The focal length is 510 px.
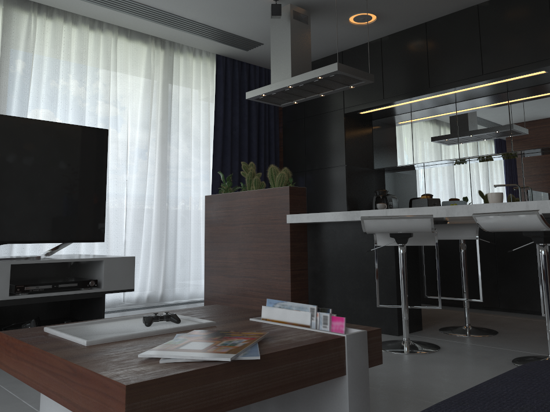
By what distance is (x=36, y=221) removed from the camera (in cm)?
289

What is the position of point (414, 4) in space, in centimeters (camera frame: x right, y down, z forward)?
(119, -171, 421)

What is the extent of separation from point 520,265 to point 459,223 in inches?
31.4

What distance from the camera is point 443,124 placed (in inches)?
195

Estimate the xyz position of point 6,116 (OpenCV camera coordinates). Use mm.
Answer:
(-1475, -496, 2799)

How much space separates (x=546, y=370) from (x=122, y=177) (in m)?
4.10

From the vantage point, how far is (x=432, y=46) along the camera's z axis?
452 cm

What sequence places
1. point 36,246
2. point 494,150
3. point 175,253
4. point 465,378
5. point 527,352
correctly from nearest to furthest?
point 465,378 < point 527,352 < point 36,246 < point 494,150 < point 175,253

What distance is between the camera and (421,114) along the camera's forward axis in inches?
202

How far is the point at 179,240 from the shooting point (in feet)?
16.7

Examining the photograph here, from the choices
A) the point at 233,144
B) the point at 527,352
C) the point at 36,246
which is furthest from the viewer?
the point at 233,144

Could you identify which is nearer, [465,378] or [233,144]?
[465,378]

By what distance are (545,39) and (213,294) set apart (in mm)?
3290

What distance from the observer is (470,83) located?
4247 mm

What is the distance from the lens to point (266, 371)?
3.99 feet

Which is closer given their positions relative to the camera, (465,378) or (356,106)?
(465,378)

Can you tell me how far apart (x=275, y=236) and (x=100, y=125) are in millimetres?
2012

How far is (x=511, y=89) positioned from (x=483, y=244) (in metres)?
1.42

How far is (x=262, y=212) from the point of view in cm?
385

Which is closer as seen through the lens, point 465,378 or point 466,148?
point 465,378

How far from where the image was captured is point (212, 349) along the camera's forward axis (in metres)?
1.21

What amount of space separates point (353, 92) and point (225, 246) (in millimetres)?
2167

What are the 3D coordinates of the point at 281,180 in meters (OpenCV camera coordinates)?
(0.05, -0.19, 3.76)
